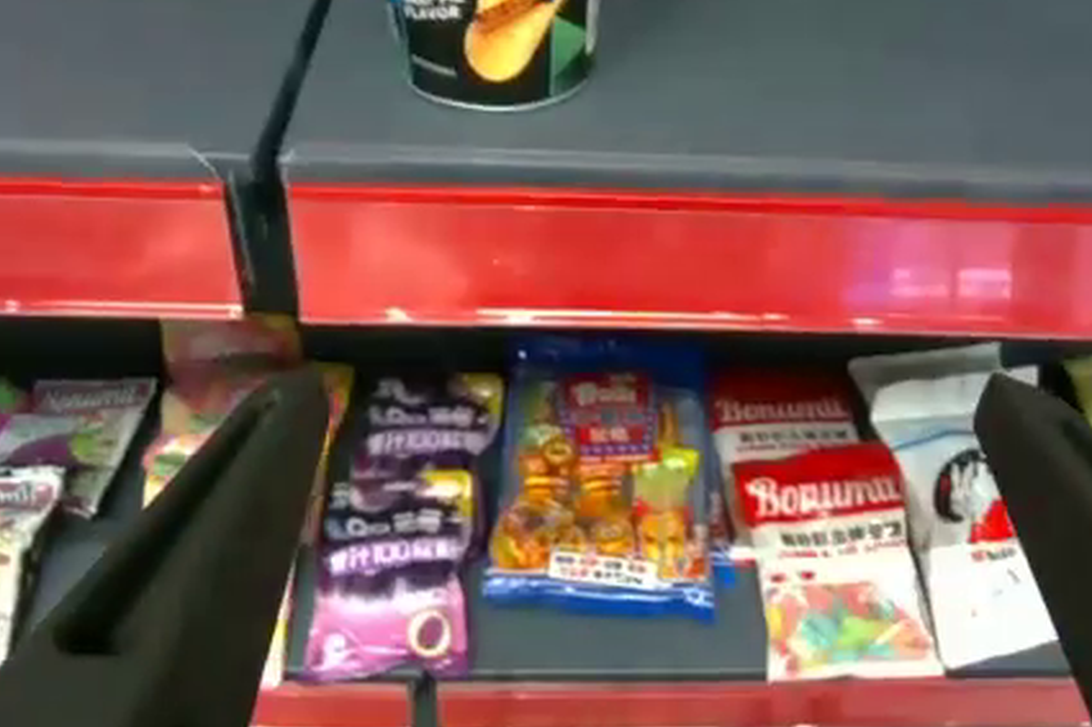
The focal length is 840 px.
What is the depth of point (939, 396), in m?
0.648
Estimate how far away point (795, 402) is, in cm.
68.8
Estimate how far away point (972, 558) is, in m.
0.599
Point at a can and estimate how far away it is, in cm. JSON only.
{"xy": [489, 16], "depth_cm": 23.2}
